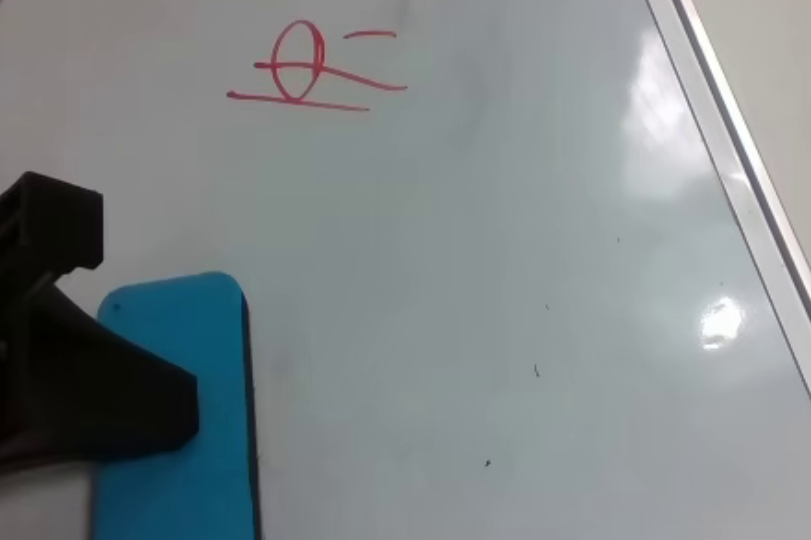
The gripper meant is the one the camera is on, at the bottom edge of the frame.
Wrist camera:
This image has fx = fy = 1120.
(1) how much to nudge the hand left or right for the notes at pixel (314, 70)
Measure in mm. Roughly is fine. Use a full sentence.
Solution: The left/right gap between the gripper fingers and the notes at pixel (314, 70) measures 44 millimetres to the left.
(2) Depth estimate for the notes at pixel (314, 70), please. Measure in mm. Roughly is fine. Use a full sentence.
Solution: The estimated depth of the notes at pixel (314, 70) from the camera is 485 millimetres.
